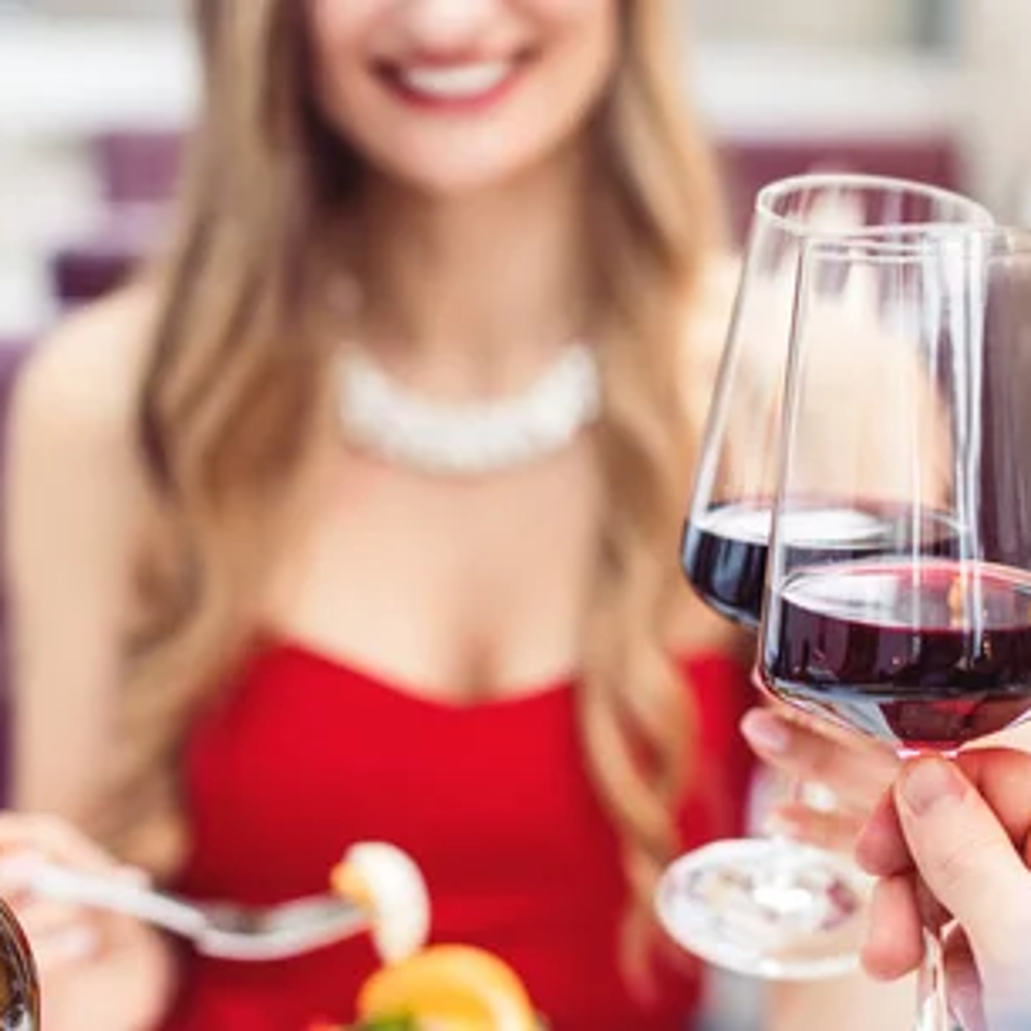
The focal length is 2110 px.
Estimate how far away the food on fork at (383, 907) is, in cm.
107.4
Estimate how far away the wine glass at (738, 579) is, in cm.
100.1
